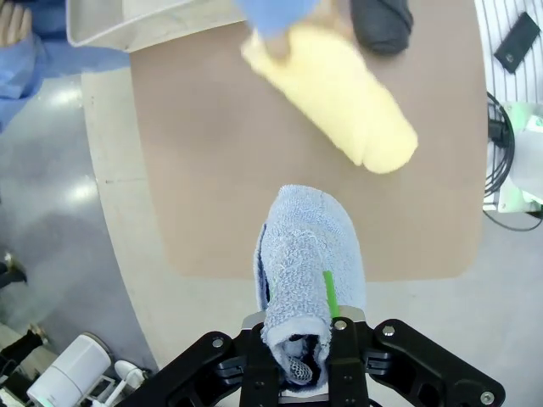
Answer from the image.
The distance between the lens and point 62,263 is 7 feet.
Seen from the camera, point 120,393 lies further off than point 219,143 by about 5 feet.
Between point 441,143 and point 122,324, the more distant from the lens is point 122,324.
Looking through the camera, point 48,178 is about 6 feet away.
